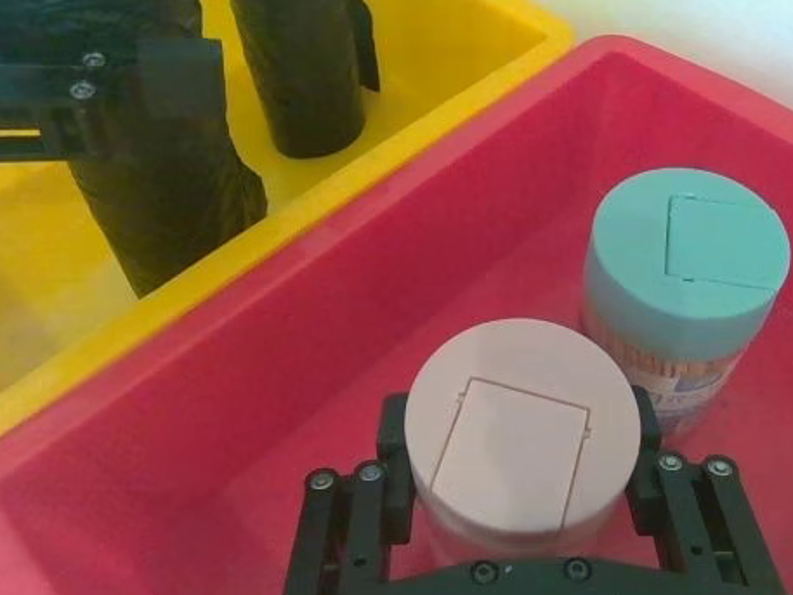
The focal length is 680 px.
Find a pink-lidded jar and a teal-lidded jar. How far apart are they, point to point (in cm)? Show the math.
Pink-lidded jar: pixel (523, 429), depth ≈ 14.4 cm
Teal-lidded jar: pixel (684, 280), depth ≈ 16.3 cm
Gap across the image ≈ 5.1 cm
Depth gap = 16.3 - 14.4 = 1.9 cm
Total distance = sqrt(gap across the image^2 + depth gap^2) = sqrt(5.1^2 + 1.9^2) = 5.4 cm
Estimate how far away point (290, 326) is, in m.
0.19
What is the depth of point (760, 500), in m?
0.21
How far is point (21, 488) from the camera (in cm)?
15.1
